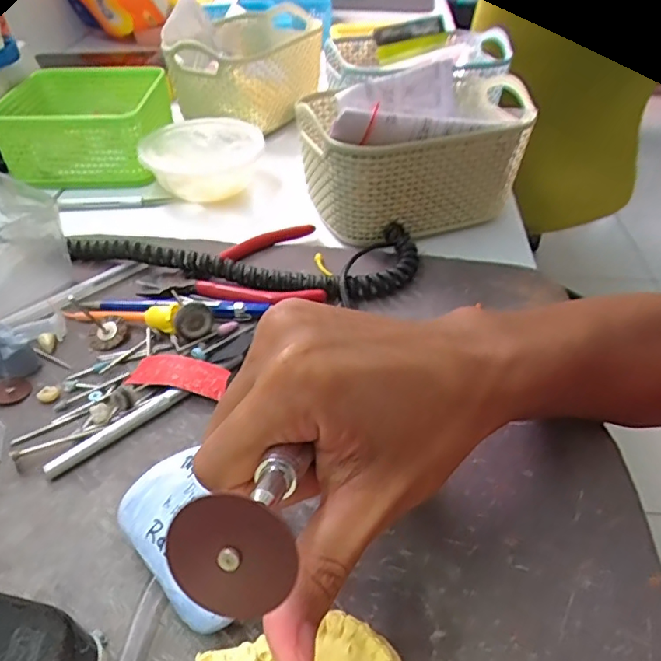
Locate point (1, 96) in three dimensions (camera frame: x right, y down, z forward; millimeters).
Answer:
(-293, -209, 490)

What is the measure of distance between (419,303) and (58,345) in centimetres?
23.3

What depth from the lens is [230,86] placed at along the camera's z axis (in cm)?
51.5

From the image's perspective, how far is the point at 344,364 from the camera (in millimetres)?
172

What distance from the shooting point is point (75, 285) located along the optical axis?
14.94 inches

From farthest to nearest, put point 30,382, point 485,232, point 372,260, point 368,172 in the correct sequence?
point 485,232 > point 372,260 > point 368,172 > point 30,382

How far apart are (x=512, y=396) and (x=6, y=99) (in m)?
0.51

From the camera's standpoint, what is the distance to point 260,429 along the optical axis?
0.17m

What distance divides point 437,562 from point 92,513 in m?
0.16

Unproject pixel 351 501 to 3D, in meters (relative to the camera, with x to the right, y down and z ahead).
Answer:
(0.006, 0.054, 0.172)

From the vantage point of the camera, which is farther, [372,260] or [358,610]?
[372,260]

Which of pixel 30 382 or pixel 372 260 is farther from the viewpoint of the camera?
pixel 372 260

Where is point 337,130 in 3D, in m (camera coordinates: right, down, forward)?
(0.005, -0.130, 0.356)

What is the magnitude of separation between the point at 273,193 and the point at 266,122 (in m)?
0.09

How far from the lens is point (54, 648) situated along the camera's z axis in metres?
0.17

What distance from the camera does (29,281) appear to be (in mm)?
382

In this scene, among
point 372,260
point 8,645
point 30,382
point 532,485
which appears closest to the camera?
point 8,645

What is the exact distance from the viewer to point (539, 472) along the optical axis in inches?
10.61

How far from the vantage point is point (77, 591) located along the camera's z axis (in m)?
0.23

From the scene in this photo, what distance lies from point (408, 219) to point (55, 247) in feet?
0.82

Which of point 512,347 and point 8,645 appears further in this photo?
point 512,347

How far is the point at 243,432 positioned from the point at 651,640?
0.598 ft

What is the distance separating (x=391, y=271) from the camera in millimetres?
373
